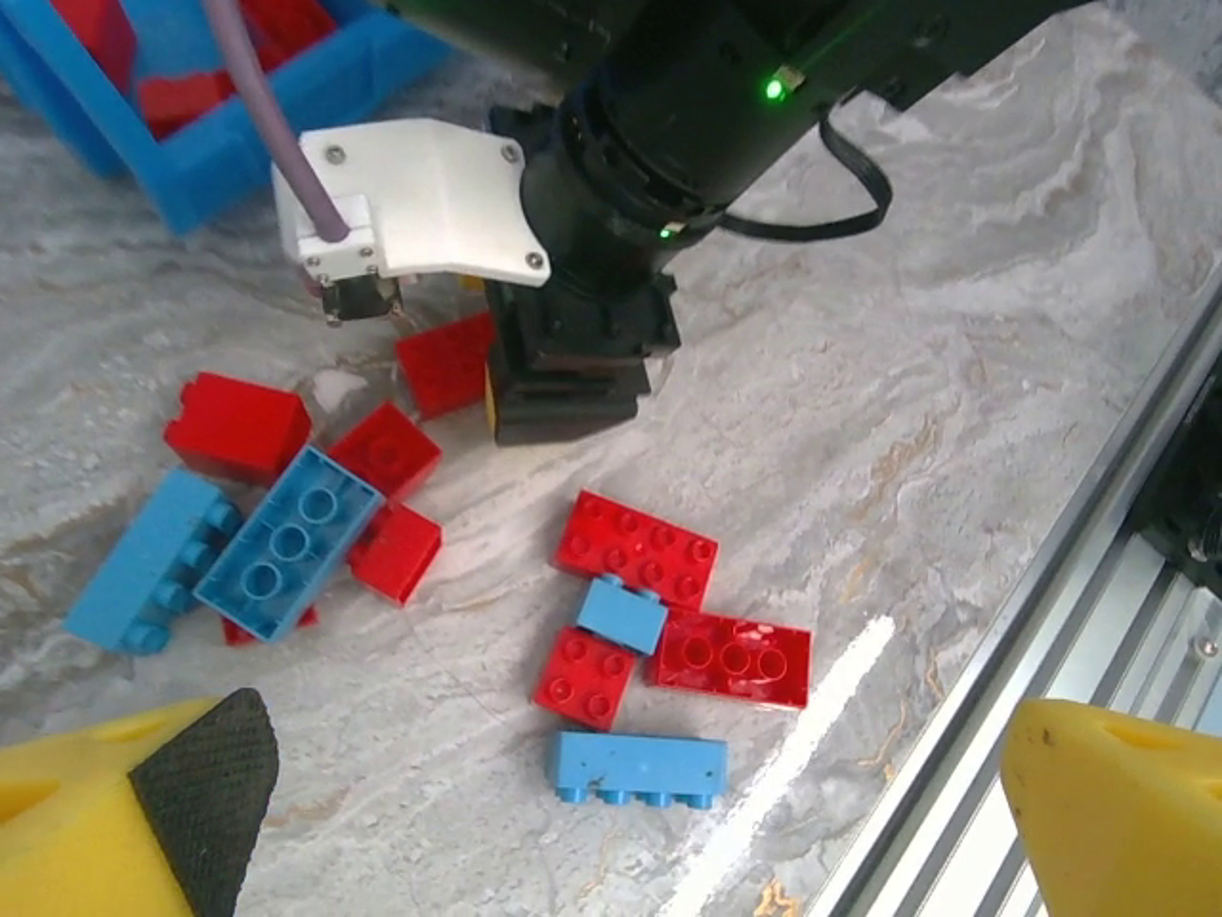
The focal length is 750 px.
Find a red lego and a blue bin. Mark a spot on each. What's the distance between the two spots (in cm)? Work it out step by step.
Red lego: pixel (239, 430), depth ≈ 27.9 cm
Blue bin: pixel (201, 170), depth ≈ 28.9 cm
Offset in the image plane ≈ 10.4 cm
Depth offset = 28.9 − 27.9 = 1.0 cm
Distance = √(offset in the image plane² + depth offset²) = √(10.4² + 1.0²) = 10.4 cm
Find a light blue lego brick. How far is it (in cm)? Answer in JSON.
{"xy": [176, 535], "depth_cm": 26.3}
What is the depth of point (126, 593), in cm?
25.4
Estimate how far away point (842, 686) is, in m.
0.332
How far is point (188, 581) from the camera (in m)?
0.272
